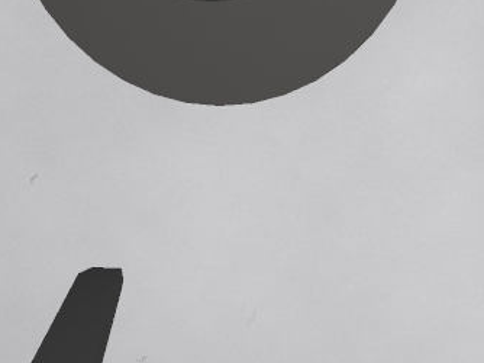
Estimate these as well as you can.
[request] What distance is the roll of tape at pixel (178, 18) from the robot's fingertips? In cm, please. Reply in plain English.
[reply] The Euclidean distance from the gripper fingertips to the roll of tape at pixel (178, 18) is 5.0 centimetres.
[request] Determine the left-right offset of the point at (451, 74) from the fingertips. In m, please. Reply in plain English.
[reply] The left/right gap between the gripper fingers and the point at (451, 74) measures 0.027 metres right.
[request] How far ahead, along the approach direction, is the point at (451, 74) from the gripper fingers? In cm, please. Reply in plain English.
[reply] Only counting the approach direction, the point at (451, 74) is forward of the fingertip plane by 3.0 centimetres.
